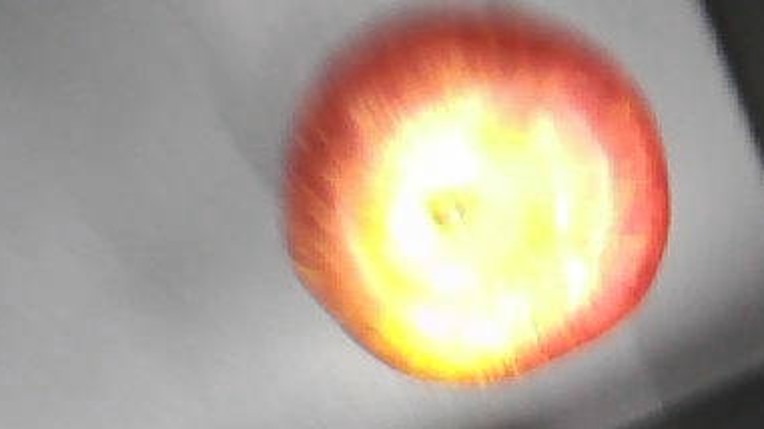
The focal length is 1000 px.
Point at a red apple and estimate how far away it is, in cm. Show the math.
Pixel: (480, 189)
Edge pixels: (285, 195), (666, 195)
Size in the image = 666 - 285 = 381 px
Physical size ≈ 6.6 cm
Depth = focal length * physical size / size in the image = 1000 * 6.6 / 381 = 17.3 cm
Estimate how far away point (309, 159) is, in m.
0.17
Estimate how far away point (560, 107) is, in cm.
15.6
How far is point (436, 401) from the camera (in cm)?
24.6
